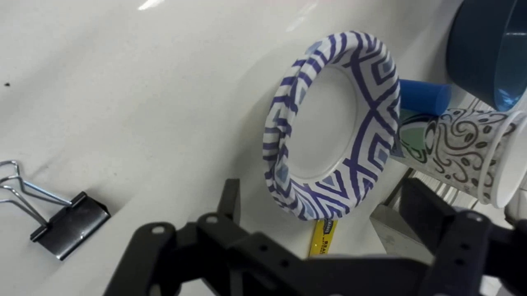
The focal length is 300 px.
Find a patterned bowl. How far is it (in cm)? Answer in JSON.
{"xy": [321, 195], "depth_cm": 27.8}
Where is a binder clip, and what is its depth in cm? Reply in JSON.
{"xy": [61, 233], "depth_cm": 16.6}
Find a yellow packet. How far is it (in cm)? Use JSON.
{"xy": [326, 225], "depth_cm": 33.7}
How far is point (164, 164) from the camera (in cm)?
19.9
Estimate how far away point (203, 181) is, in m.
0.222
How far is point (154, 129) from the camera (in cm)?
18.8
